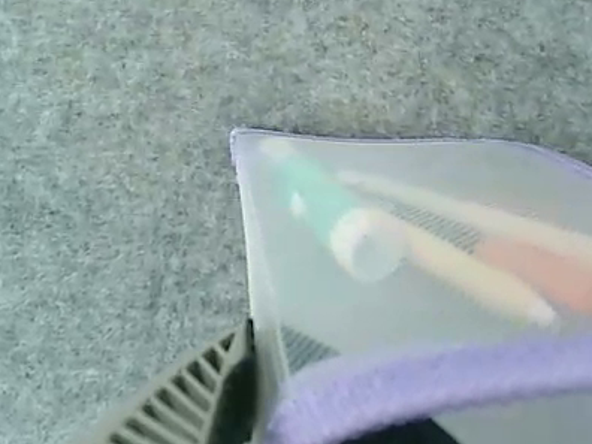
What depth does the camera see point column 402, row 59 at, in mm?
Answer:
301 mm
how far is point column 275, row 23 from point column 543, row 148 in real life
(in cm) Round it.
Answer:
13 cm
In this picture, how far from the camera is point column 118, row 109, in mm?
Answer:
293 mm
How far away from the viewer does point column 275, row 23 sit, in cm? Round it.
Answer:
30 cm
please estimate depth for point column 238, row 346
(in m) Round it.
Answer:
0.13 m
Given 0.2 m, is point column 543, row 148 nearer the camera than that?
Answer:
no
